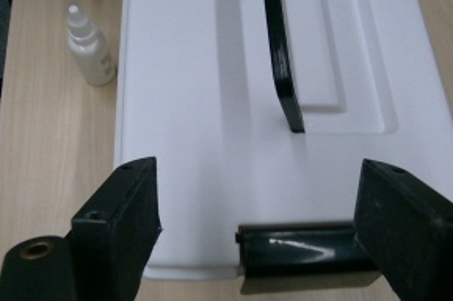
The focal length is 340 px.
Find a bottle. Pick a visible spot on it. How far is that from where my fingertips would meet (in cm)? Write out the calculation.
Where the fingertips would meet: pixel (250, 174), depth ≈ 11.2 cm
Bottle: pixel (86, 41), depth ≈ 27.3 cm
Ahead = object depth - fingertip depth = 27.3 - 11.2 = 16.1 cm
Right of the fingertips ≈ -11.9 cm
Down from the fingertips ≈ -9.8 cm
Total distance = sqrt(ahead^2 + right^2 + down^2) = sqrt(16.1^2 + (-11.9)^2 + (-9.8)^2) = 22.3 cm
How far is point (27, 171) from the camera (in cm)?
29.2
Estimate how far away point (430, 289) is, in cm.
7.1
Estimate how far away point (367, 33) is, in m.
0.20
